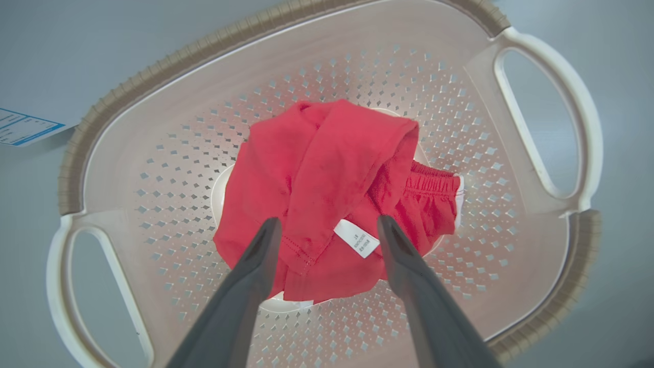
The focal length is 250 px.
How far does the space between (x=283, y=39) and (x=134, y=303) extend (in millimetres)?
197

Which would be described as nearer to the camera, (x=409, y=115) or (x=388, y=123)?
(x=388, y=123)

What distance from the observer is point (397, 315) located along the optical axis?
0.656ft

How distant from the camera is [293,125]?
13.1 centimetres

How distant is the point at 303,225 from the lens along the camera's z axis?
0.488 feet

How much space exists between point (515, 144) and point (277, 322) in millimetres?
249

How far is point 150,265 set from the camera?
18.5 centimetres

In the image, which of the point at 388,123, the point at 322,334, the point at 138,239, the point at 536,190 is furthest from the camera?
the point at 322,334

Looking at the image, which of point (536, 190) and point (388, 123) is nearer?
point (388, 123)

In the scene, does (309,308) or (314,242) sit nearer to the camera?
(314,242)

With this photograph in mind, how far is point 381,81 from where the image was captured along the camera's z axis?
21.4 centimetres

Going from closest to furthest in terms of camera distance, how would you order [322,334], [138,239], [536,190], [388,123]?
[388,123] → [536,190] → [138,239] → [322,334]

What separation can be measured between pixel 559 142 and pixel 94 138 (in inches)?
17.03

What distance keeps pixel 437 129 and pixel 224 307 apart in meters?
0.218

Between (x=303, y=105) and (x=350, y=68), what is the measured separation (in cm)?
7.9

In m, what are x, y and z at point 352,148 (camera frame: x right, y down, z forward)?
(0.013, -0.015, 0.122)

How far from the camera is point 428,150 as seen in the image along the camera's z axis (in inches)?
9.64

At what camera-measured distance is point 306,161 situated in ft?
0.422

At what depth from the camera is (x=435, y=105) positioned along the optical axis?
0.209m

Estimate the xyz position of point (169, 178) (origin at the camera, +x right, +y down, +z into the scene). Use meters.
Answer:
(-0.132, -0.003, 0.210)

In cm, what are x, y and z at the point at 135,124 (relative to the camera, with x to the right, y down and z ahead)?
(-12.1, -3.6, 15.6)

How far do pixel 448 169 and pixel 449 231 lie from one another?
5.7cm
